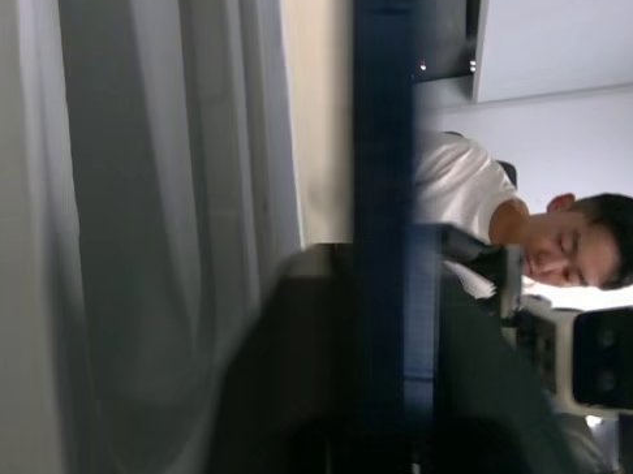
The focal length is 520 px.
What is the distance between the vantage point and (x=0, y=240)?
7.0cm

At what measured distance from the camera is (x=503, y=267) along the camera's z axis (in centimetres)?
27.0

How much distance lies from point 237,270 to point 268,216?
0.017 meters

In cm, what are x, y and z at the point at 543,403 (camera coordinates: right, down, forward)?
(2.9, 2.1, 6.6)

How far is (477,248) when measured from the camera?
0.895 ft

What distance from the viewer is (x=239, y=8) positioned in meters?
0.145

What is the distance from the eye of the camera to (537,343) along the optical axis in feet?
0.839

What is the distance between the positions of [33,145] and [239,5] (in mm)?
94

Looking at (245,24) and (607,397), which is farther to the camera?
(607,397)

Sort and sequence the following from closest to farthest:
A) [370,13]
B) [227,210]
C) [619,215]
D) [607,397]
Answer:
[370,13]
[227,210]
[607,397]
[619,215]

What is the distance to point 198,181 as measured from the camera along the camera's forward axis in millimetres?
141

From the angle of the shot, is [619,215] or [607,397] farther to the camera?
[619,215]

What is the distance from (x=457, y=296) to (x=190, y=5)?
0.110 metres

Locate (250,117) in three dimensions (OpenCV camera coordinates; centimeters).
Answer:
(-1.9, -3.4, 14.2)

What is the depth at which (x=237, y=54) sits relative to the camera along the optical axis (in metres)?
0.142

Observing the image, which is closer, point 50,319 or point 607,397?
point 50,319

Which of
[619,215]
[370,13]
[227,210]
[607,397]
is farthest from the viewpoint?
[619,215]

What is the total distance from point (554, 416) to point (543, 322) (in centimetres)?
21.2

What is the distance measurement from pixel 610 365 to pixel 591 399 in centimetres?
1.8

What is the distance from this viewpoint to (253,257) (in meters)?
0.143

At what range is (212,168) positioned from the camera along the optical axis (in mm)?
141

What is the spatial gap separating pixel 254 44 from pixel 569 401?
21.1cm

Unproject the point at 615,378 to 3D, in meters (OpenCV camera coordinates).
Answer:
(0.128, 0.061, 0.220)
